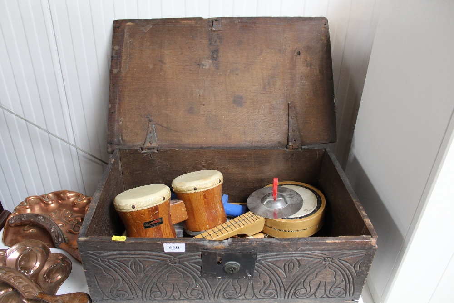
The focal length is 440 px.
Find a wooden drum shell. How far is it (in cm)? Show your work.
Position in the image: (148, 217)
Endpoints: (123, 222), (171, 221)
Span in the image = √((171 - 123)² + (222 - 221)²) = 48 px
True span ≈ 12.3 cm
Depth = focal length × true span / span in the image = 440 × 12.3 / 48 = 112.8 cm
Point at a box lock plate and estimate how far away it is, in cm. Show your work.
Position in the image: (228, 265)
Endpoints: (201, 264), (254, 265)
Span in the image = √((254 - 201)² + (265 - 264)²) = 53 px
True span ≈ 11.9 cm
Depth = focal length × true span / span in the image = 440 × 11.9 / 53 = 98.8 cm
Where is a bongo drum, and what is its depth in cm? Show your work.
Position in the image: (201, 199)
Endpoints: (196, 171), (205, 230)
Span in the image = √((205 - 196)² + (230 - 171)²) = 60 px
True span ≈ 16.3 cm
Depth = focal length × true span / span in the image = 440 × 16.3 / 60 = 119.5 cm
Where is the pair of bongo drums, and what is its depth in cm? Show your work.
Position in the image: (169, 212)
Endpoints: (120, 217), (220, 196)
Span in the image = √((220 - 120)² + (217 - 196)²) = 102 px
True span ≈ 27.6 cm
Depth = focal length × true span / span in the image = 440 × 27.6 / 102 = 119.1 cm
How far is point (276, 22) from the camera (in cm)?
134.0
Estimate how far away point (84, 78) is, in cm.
143.2
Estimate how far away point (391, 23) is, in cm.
112.2
